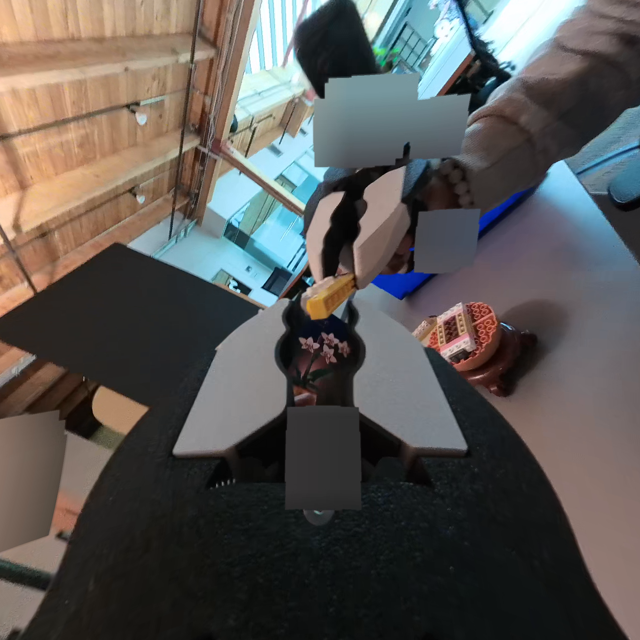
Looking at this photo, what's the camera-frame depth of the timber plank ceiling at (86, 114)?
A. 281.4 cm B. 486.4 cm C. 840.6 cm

A

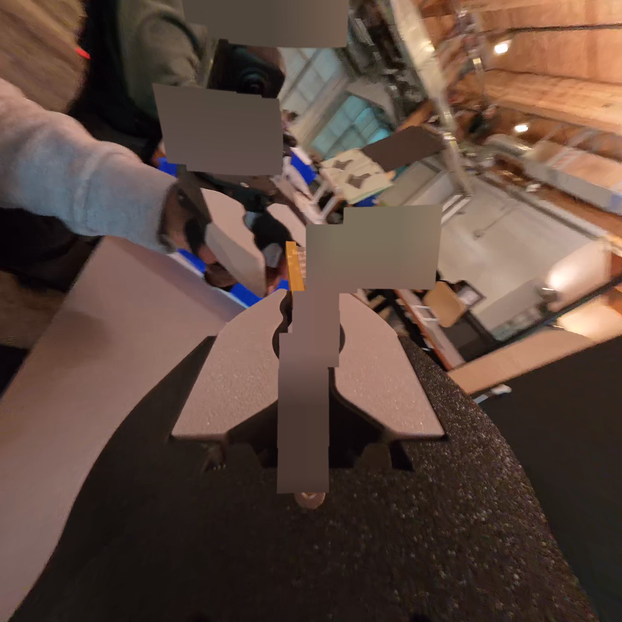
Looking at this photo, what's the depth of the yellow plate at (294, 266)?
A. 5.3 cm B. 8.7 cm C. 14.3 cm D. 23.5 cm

C

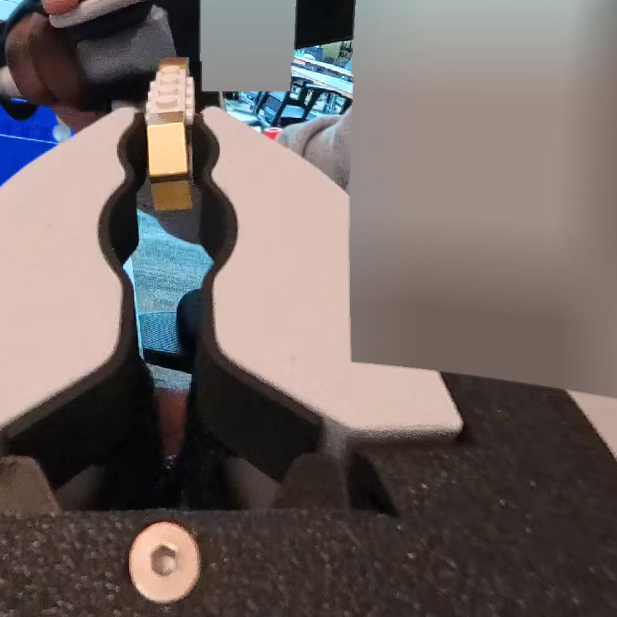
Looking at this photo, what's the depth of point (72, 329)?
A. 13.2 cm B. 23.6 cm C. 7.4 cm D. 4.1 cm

C

